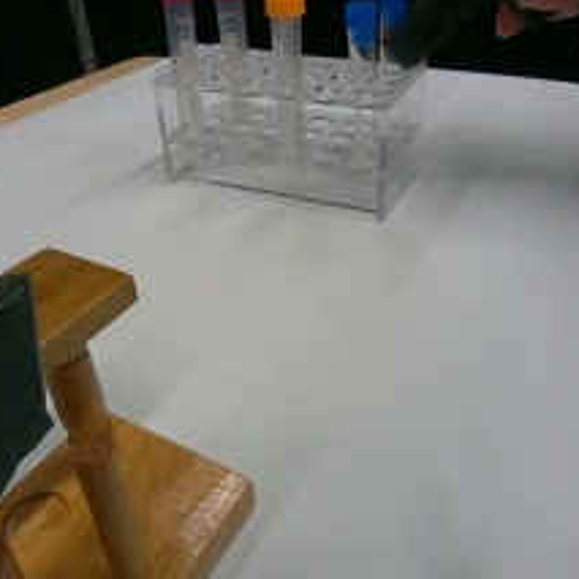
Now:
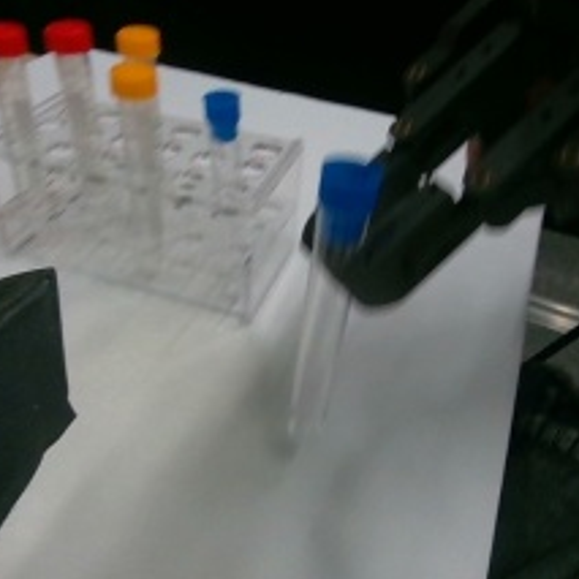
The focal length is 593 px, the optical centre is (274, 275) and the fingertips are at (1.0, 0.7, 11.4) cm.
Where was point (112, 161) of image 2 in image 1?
[261, 84]
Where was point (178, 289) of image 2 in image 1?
[319, 191]
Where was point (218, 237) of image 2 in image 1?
[356, 137]
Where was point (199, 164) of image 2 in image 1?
[337, 81]
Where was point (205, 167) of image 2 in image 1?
[342, 82]
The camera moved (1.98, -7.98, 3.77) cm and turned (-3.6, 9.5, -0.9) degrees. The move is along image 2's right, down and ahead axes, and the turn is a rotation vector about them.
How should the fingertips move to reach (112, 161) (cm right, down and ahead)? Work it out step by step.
In image 1: (261, 84)
Lens distortion: small
With the camera's turn undone = (261, 84) rotated by (3.6, -9.5, 0.9) degrees = (163, 37)
Shift in y = 37 − 161 = -124 px
Pixels from centre = 37 − 275 = -238 px
Depth = (focal length × move down − pixels from centre × move ahead) / shift = (593 × (-7.98) − (-238) × 3.77) / (-124) = (-4732.14 − (-897.26)) / (-124) = -3834.88 / (-124) = 30.9 cm
Right of the camera = (x − centre x) × depth / focal length = (112 − 274) × 30.9 / 593 = -8.4 cm
Down from the camera = (y − centre y) × depth / focal length = (161 − 275) × 30.9 / 593 = -5.9 cm
Offset = (right, down, depth) − fingertips = (-8.4, -5.9, 30.9) − (1.0, 0.7, 11.4) = (-9.4, -6.6, 19.5) cm
Between the fingers? no
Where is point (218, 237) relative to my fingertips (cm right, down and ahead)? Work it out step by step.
In image 1: (356, 137)
Lens distortion: small
With the camera's turn undone = (356, 137) rotated by (3.6, -9.5, 0.9) degrees = (260, 99)
Shift in y = 99 − 237 = -138 px
Pixels from centre = 99 − 275 = -176 px
Depth = (focal length × move down − pixels from centre × move ahead) / shift = (593 × (-7.98) − (-176) × 3.77) / (-138) = (-4732.14 − (-663.52)) / (-138) = -4068.62 / (-138) = 29.5 cm
Right of the camera = (x − centre x) × depth / focal length = (218 − 274) × 29.5 / 593 = -2.8 cm
Down from the camera = (y − centre y) × depth / focal length = (237 − 275) × 29.5 / 593 = -1.9 cm
Offset = (right, down, depth) − fingertips = (-2.8, -1.9, 29.5) − (1.0, 0.7, 11.4) = (-3.8, -2.6, 18.1) cm
Between the fingers? no
